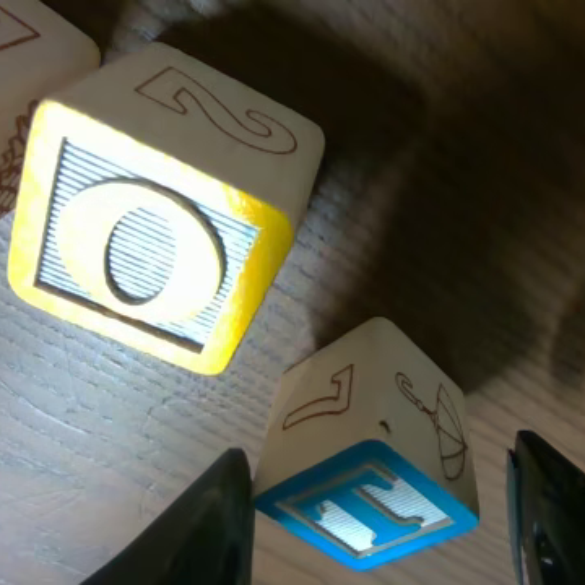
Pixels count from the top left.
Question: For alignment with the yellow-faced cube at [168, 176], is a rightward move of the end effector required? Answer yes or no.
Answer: no

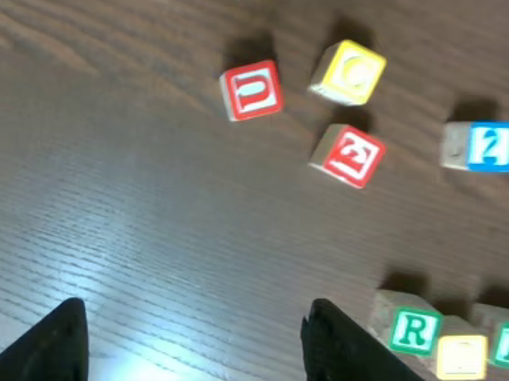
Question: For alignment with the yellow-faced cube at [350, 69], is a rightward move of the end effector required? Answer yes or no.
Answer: yes

